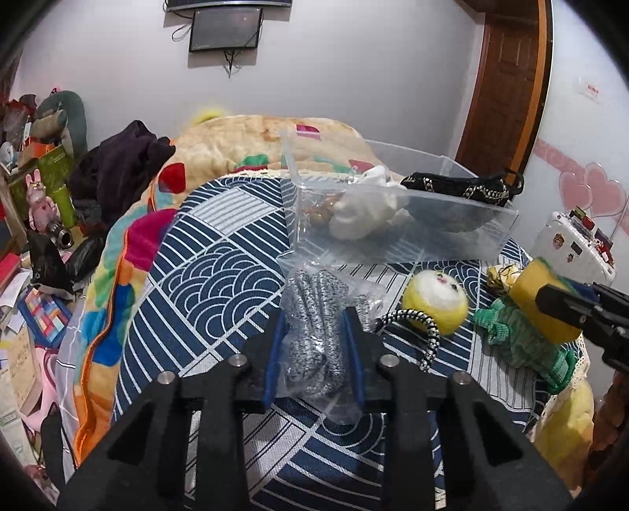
(1) What's the camera depth reading for point column 322, row 220? Round it. Answer in a sentence.
Solution: From the viewpoint of this photo, point column 322, row 220 is 0.16 metres away.
(2) Depth of point column 292, row 77 minus depth of point column 273, row 339? Round it. Answer in a sentence.
Solution: Seen from the camera, point column 292, row 77 lies further off than point column 273, row 339 by about 1.10 metres.
(3) Give the depth of point column 477, row 93 relative to the camera. Round it. Answer in a sentence.
Solution: Seen from the camera, point column 477, row 93 lies at a depth of 1.42 metres.
(4) What's the range from the camera to point column 354, row 353? Round it. Tell me briefly.
Solution: Point column 354, row 353 is at a depth of 0.09 metres.
